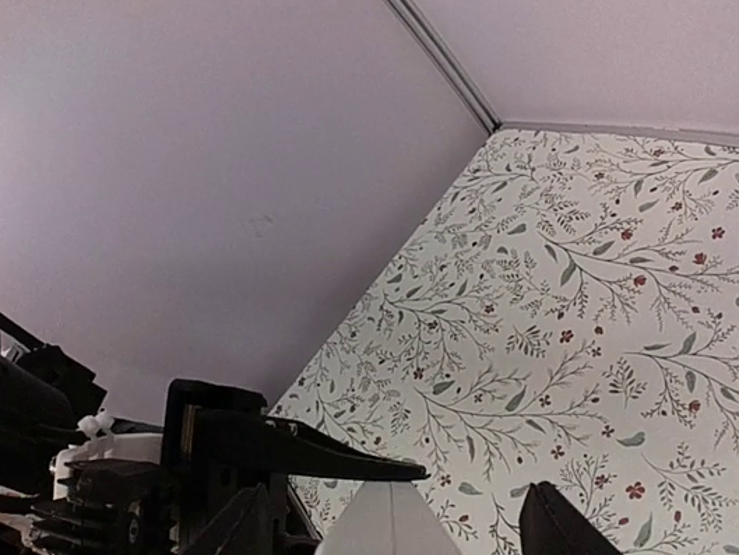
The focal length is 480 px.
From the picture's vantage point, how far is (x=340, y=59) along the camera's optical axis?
0.755 m

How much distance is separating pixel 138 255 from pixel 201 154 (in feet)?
0.603

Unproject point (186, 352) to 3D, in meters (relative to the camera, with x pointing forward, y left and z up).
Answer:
(0.758, 0.308, -0.127)

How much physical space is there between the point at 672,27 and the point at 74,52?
80.7 centimetres

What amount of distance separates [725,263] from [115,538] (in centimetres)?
54.1

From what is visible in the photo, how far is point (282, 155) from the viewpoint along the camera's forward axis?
75.3 centimetres

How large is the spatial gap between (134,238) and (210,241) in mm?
122

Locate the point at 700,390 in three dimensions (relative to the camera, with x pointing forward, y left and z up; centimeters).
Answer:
(35.7, -30.2, -10.6)

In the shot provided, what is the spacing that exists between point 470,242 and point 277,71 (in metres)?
0.411

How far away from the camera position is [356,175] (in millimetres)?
823

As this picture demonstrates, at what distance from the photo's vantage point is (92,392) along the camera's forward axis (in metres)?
0.258

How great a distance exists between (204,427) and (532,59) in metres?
0.726

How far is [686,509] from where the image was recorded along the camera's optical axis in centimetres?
30.5

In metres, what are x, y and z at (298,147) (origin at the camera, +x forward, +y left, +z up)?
(0.762, 0.118, 0.213)

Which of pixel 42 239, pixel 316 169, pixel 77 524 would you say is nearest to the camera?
pixel 77 524

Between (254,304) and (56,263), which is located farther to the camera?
(254,304)

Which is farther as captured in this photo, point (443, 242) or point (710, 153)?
point (443, 242)

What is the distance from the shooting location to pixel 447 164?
0.906 m

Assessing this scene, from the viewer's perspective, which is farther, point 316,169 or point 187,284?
point 316,169

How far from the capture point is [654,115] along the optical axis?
578 millimetres

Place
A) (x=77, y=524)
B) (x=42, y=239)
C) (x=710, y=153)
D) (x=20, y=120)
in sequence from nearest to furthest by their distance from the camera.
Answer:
(x=77, y=524)
(x=710, y=153)
(x=20, y=120)
(x=42, y=239)

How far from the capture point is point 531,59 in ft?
2.227

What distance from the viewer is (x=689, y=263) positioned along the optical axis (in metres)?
0.438
